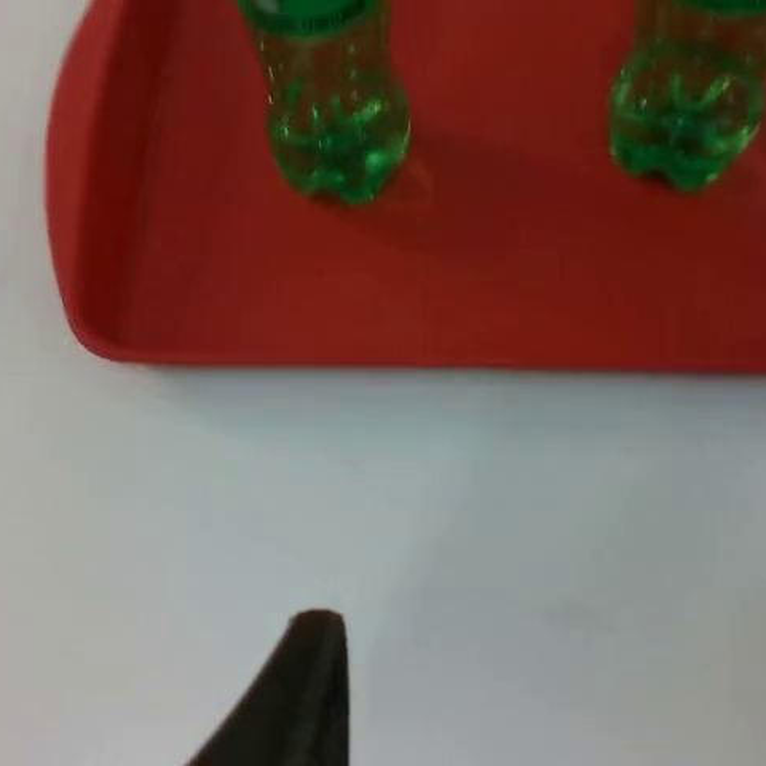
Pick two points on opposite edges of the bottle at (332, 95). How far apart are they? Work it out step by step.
True span: about 5.4 cm
Endpoints: (268, 108), (399, 83)
Span in pixels = sqrt((399 - 268)^2 + (108 - 83)^2) = 133 px
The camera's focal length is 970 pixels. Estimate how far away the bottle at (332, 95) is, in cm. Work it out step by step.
Depth = focal length * true span / span in pixels = 970 * 5.4 / 133 = 39.4 cm
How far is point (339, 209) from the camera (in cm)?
42.3
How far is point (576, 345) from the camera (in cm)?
38.6
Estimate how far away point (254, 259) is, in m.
0.414
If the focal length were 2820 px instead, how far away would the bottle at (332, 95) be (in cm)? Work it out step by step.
Depth = focal length * true span / span in pixels = 2820 * 5.4 / 133 = 114.5 cm
